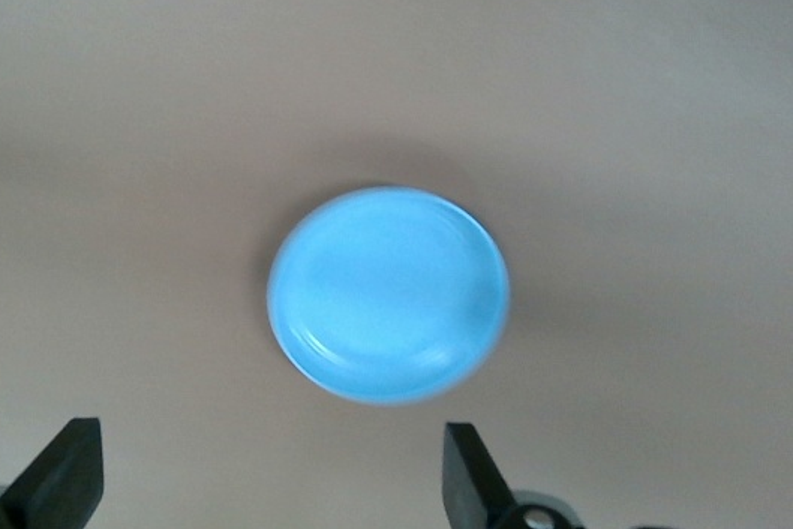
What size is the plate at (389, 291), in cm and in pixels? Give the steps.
True size ≈ 20.6 cm
Edge pixels: (267, 295), (508, 295)
Size in pixels = 508 − 267 = 241 px
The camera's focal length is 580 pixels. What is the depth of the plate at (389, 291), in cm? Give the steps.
Distance = focal length × true size / size in pixels = 580 × 20.6 / 241 = 49.6 cm
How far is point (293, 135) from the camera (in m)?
0.468
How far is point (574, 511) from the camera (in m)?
0.600
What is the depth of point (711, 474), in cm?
58.6
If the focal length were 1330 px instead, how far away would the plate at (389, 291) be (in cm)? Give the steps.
Distance = focal length × true size / size in pixels = 1330 × 20.6 / 241 = 113.7 cm
